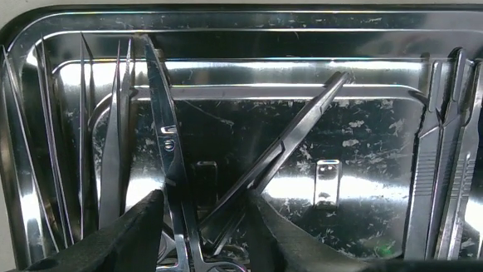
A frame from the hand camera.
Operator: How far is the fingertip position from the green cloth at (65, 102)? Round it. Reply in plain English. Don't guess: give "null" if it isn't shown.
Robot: null
